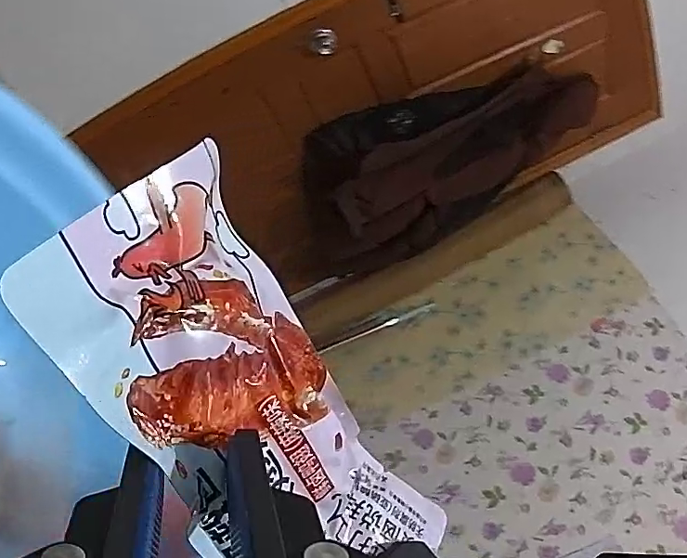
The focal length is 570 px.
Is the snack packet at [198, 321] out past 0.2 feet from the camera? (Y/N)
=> Y
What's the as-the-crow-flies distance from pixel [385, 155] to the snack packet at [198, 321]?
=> 4.9 feet
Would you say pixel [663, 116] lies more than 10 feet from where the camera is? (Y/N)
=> N
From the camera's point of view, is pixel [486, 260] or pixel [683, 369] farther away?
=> pixel [486, 260]
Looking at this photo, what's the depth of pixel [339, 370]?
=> 6.2 feet
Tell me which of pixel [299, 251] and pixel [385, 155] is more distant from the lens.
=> pixel [299, 251]
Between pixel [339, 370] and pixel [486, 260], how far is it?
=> 2.1 feet
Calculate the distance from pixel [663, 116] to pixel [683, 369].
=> 3.6 feet
